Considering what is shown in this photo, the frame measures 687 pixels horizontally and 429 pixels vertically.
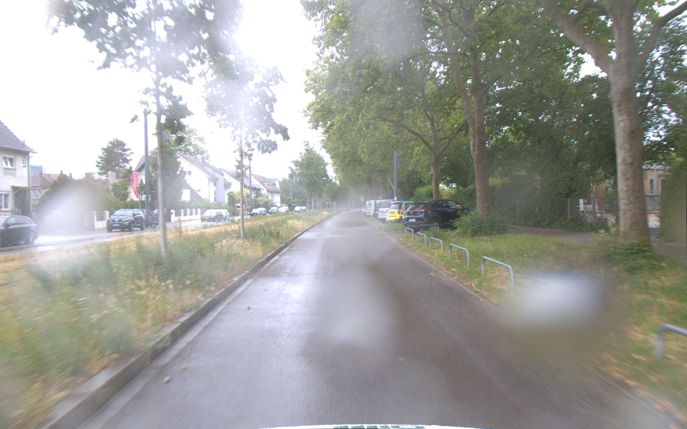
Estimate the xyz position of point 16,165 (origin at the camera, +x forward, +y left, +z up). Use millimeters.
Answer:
(44764, 25751, 3378)

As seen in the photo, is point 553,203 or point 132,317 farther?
point 553,203

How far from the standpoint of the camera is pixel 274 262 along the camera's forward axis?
566 inches

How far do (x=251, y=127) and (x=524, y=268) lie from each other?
9725 mm

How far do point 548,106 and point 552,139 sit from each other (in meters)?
4.56

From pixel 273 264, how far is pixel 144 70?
583cm

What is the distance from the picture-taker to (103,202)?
162ft

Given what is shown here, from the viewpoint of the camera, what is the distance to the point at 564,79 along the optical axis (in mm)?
24735

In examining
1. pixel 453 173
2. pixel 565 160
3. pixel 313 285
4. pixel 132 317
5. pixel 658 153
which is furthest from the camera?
pixel 453 173

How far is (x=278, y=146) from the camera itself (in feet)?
60.4

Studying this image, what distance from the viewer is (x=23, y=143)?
151 feet

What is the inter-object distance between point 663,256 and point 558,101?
16.0 meters

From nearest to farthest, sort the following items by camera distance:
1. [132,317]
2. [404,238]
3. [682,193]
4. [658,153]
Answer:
[132,317]
[682,193]
[658,153]
[404,238]

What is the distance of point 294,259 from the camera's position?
15.3m

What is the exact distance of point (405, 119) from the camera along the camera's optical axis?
36971 mm

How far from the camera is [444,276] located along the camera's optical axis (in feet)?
38.5

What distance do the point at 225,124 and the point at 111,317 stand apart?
1119 cm

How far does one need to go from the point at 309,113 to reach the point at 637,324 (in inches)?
1255

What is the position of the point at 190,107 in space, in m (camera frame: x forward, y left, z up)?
(9.95, 2.73, 1.70)

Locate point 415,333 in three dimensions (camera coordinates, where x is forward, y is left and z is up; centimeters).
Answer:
(683, -79, -138)

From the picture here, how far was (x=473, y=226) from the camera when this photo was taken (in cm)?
2302

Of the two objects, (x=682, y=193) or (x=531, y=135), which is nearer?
(x=682, y=193)

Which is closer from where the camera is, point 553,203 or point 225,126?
point 225,126
